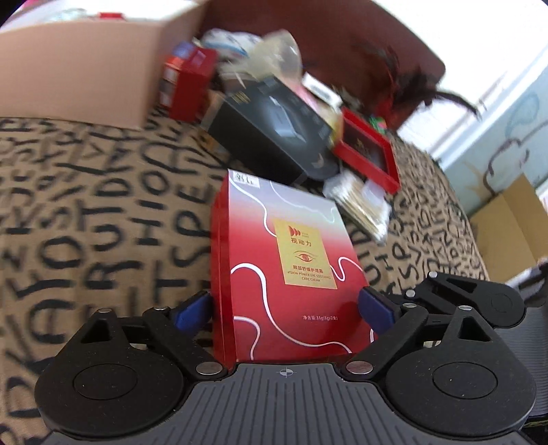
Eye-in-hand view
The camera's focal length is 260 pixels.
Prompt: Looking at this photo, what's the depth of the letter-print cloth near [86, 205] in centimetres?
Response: ~16.0 centimetres.

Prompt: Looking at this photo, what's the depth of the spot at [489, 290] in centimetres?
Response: ~14.4 centimetres.

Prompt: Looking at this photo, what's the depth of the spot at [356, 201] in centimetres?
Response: ~28.4 centimetres.

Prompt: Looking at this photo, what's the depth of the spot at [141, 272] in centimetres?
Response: ~16.0 centimetres.

